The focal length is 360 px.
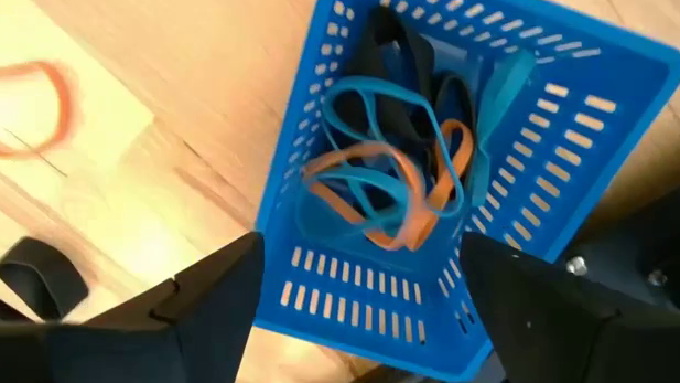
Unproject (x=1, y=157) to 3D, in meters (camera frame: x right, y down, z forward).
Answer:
(-0.188, -0.019, 0.194)

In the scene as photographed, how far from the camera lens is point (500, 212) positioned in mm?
170

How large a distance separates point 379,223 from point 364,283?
4.3 centimetres

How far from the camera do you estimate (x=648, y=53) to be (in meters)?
0.108

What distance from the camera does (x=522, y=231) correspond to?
15.3 centimetres

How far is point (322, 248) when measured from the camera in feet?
0.671

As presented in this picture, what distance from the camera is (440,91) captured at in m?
0.151

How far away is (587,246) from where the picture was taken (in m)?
0.176

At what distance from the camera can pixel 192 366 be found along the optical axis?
62 millimetres

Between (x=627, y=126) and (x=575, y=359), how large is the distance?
92mm

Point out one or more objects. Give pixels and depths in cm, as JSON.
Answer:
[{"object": "blue bin", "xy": [556, 135], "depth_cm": 14.8}]

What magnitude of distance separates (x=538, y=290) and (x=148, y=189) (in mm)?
195

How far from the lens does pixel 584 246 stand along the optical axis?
17.7 centimetres

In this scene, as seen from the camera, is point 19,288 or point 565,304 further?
point 19,288

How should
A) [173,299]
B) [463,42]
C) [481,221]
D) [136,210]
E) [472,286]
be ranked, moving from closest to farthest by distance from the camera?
[173,299] < [472,286] < [463,42] < [481,221] < [136,210]

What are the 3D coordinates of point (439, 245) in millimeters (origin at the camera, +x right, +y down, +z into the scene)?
(56, 30, 203)

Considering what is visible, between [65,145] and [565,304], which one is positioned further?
[65,145]

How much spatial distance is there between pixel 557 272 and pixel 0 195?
0.277 meters
